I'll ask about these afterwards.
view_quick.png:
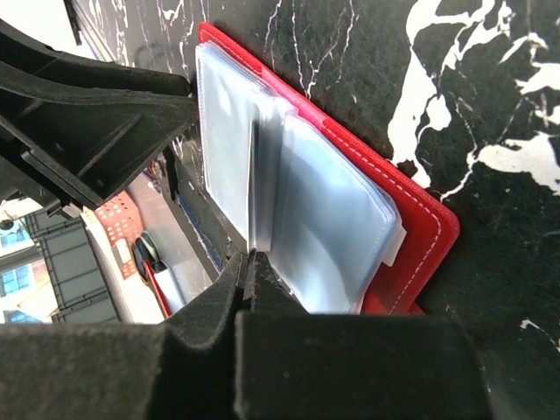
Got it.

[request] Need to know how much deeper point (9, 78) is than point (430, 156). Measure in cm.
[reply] 6 centimeters
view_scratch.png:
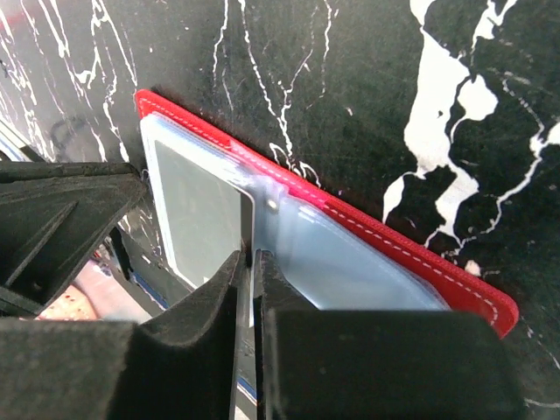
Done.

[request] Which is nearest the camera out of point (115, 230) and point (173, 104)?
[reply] point (173, 104)
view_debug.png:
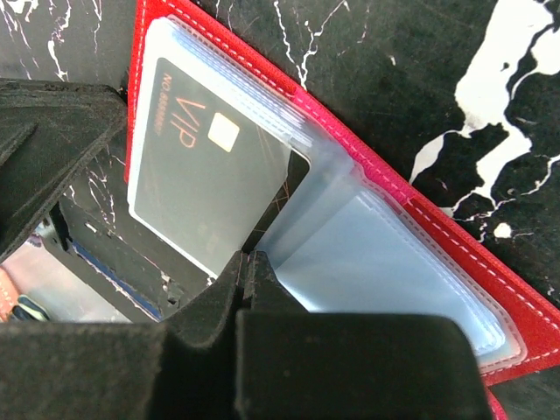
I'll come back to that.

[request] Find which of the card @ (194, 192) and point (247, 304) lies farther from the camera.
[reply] the card @ (194, 192)
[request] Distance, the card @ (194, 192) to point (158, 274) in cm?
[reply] 13 centimeters
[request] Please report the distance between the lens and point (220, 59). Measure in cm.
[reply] 11 centimeters
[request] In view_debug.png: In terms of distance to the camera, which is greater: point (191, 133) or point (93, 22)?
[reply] point (93, 22)
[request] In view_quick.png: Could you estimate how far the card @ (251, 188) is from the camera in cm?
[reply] 17 centimeters
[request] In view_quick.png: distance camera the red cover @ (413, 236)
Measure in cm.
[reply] 11 centimeters
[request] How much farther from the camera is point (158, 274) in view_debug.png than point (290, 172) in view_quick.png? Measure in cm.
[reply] 9 centimeters
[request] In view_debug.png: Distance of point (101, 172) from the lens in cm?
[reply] 21 centimeters
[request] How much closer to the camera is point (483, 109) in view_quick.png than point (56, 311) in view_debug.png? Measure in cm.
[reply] 45 centimeters
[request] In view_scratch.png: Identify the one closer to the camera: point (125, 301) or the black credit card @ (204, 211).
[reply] the black credit card @ (204, 211)
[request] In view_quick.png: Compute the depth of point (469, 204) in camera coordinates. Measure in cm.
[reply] 10 centimeters
